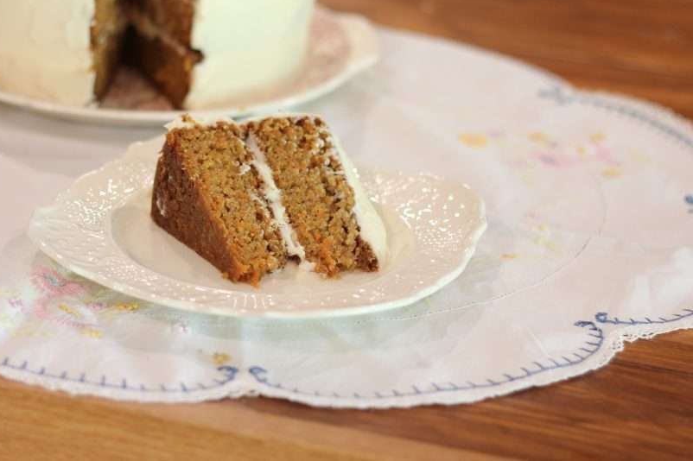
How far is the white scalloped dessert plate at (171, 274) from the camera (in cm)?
72.9
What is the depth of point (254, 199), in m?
0.748
